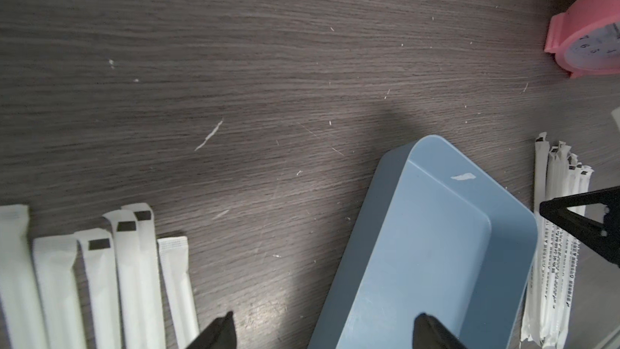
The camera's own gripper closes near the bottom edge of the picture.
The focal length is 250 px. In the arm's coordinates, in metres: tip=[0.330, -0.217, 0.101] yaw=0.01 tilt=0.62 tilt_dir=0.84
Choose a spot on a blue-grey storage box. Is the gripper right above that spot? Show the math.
Blue-grey storage box: pixel (438, 254)
Going straight down, the gripper lands at: (264, 268)
Offset right in the picture ≈ 0.163 m
Offset up in the picture ≈ -0.008 m, ignoring height (the point only appears above the landing spot because of the viewpoint)
Picture right, in the arm's axes = (cos(yaw), sin(yaw)) = (cos(0.01), sin(0.01)) = (1.000, 0.010)
Picture up, in the arm's axes = (-sin(yaw), cos(yaw)) = (-0.010, 1.000)
Move = offset right × picture right + offset up × picture up = 0.163 × (1.000, 0.010) + (-0.008) × (-0.010, 1.000) = (0.163, -0.006) m
New position = tip + move = (0.330, -0.217) + (0.163, -0.006) = (0.493, -0.223) m
Length of the move = √(0.163² + (-0.006)²) = 0.163 m
Lined up (within 0.02 m)? 0.163 ≥ 0.02, so no
